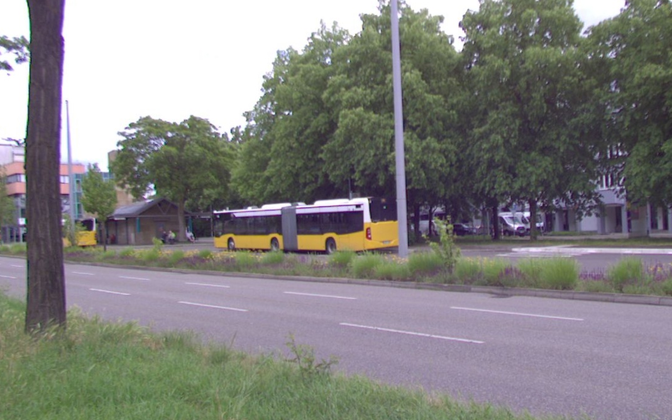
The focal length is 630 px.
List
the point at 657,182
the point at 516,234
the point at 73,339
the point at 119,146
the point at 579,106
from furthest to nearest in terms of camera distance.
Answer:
1. the point at 119,146
2. the point at 516,234
3. the point at 579,106
4. the point at 657,182
5. the point at 73,339

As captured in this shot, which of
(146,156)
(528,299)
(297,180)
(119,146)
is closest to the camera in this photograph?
(528,299)

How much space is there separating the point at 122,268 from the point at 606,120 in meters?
26.8

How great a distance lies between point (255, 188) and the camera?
4864 centimetres

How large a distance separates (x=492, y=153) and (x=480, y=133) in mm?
1357

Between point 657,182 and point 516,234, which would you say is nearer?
point 657,182

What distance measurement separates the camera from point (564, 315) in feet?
38.5

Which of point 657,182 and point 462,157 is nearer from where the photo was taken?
point 657,182

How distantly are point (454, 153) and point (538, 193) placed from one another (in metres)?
5.28

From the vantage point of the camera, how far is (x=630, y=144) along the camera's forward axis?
33.3 metres

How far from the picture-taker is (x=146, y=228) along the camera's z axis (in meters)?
69.9

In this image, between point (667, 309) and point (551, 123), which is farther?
point (551, 123)

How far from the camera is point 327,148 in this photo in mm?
42399

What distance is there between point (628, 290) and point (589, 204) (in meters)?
24.1

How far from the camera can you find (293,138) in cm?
4238

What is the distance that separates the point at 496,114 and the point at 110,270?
23.4m

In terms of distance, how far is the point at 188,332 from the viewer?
1109 centimetres

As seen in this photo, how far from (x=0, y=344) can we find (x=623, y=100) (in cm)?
3009

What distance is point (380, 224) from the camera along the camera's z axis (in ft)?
110

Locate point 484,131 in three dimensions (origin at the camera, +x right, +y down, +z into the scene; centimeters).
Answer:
(868, -443, 3588)

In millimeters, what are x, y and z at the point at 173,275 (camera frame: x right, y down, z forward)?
(-7342, 2930, 29899)

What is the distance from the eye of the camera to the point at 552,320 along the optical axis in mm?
11132

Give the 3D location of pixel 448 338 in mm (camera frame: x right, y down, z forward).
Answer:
(1714, 1898, 9332)
